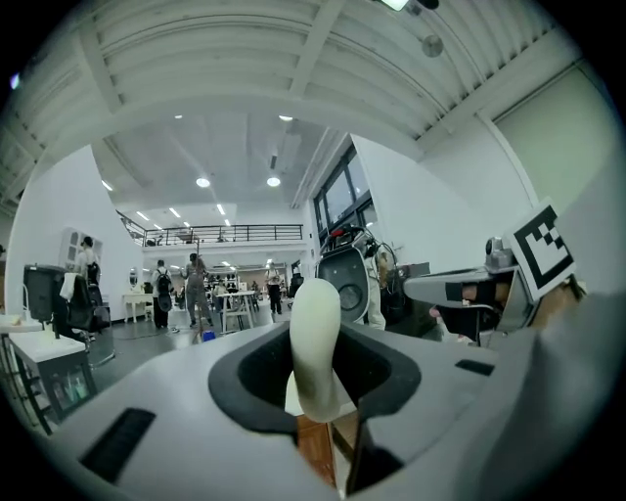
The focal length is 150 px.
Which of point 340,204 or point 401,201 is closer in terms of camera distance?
point 401,201

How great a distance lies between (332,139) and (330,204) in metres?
2.270

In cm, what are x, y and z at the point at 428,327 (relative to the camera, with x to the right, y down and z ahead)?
(153.9, 103.3, 152.5)

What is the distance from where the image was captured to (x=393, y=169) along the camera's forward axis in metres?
2.426

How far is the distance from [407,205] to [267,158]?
4.734 meters

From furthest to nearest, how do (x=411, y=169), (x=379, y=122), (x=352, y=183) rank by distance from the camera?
(x=352, y=183) > (x=411, y=169) > (x=379, y=122)

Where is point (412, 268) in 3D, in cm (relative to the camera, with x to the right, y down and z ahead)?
(119.8, 23.1, 157.4)

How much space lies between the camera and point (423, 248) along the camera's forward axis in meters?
2.034

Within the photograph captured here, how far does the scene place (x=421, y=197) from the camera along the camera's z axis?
6.601ft

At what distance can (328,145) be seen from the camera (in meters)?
4.182

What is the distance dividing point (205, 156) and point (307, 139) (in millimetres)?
3471

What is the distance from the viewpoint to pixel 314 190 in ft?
19.719

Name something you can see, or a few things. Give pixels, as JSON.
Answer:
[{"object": "soap", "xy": [315, 338]}]

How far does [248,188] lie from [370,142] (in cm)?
496.0

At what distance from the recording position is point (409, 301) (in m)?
1.492

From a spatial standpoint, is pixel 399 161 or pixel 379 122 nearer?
pixel 379 122

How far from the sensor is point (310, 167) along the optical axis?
198.44 inches

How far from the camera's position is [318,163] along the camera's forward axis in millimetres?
4912
